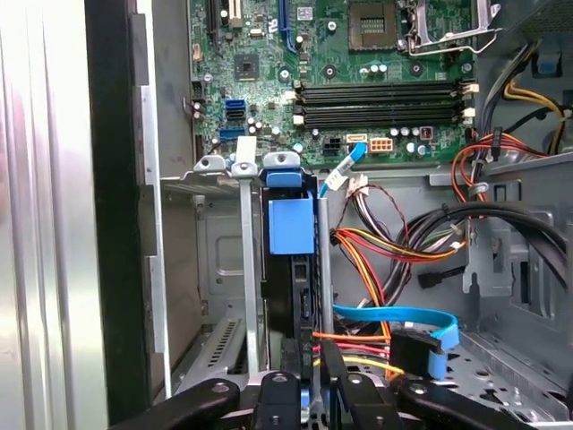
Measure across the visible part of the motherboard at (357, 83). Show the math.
True size ~ 23.1 cm
Edge pixels: (192, 83), (466, 83)
Size in pixels = 466 - 192 = 274 px
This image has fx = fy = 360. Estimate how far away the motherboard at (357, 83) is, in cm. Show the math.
Distance from the camera = focal length * true size / size in pixels = 360 * 23.1 / 274 = 30.4 cm
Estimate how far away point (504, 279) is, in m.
0.267
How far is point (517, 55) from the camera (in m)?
0.292
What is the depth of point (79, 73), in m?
0.324
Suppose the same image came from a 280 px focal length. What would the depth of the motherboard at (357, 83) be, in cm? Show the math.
Distance from the camera = focal length * true size / size in pixels = 280 * 23.1 / 274 = 23.6 cm
